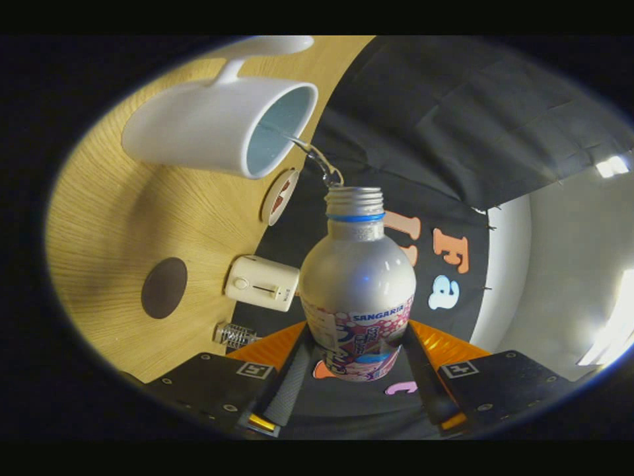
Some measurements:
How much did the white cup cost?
Can't tell from the photo.
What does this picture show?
A wide-angle view from a gripper shows it holding a silver bottle while a white cup is tipped over the bottle's mouth, with a wooden surface and colourful letters on dark cloth behind.
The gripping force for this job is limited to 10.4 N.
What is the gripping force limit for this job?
The gripping force limit is 10.4 N.
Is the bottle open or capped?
The bottle is open.
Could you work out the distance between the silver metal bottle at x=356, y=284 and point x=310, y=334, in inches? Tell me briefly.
Straight-line distance, the silver metal bottle at x=356, y=284 to point x=310, y=334: 2.7in.
